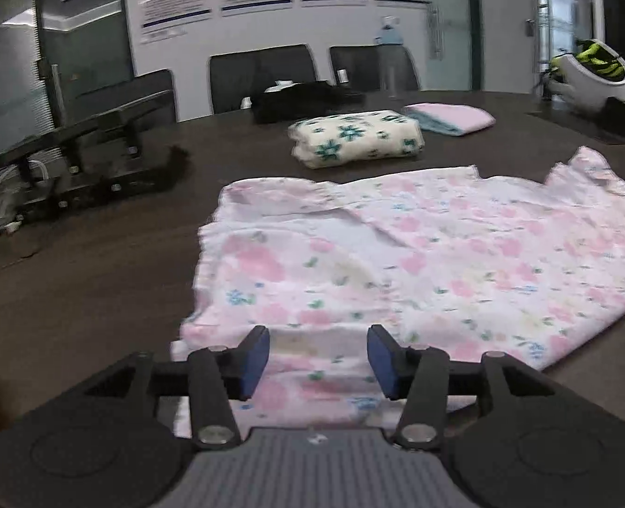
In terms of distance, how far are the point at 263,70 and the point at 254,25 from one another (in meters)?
1.57

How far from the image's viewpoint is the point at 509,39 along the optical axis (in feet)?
9.06

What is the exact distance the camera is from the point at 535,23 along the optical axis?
255.7 cm

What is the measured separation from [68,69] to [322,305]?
339.2 cm

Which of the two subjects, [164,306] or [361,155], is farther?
[361,155]

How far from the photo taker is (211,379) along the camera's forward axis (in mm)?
82

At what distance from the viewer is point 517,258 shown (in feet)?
0.77

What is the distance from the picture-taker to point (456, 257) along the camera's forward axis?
0.776 feet

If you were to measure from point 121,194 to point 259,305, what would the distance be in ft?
1.22

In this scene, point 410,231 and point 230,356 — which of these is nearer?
point 230,356

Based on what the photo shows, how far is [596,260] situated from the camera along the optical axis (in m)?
0.22

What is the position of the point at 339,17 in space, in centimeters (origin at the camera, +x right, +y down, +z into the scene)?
(22.9, -205.9, 252.3)

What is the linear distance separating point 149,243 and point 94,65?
307.2cm

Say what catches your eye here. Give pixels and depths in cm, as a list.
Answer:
- dark table (113, 268): 28.6 cm

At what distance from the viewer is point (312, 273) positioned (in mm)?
209

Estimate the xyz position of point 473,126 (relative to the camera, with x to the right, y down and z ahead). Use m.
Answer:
(0.291, -0.231, 0.553)

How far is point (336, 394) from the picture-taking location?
0.460ft

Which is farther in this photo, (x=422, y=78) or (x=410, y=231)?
(x=422, y=78)
